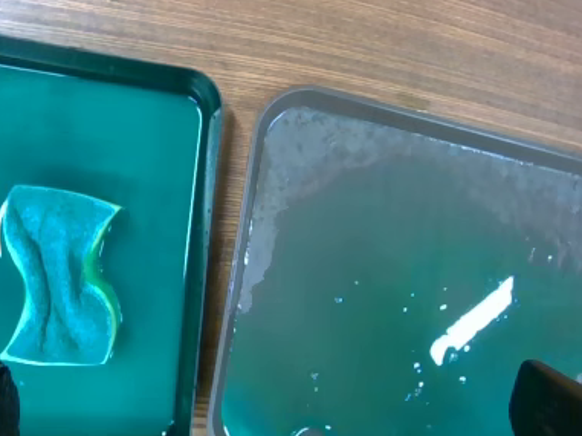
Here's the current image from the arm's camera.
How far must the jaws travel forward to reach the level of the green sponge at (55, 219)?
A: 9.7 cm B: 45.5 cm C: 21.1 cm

C

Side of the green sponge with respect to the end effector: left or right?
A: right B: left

B

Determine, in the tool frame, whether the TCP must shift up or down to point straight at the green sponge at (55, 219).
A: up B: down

B

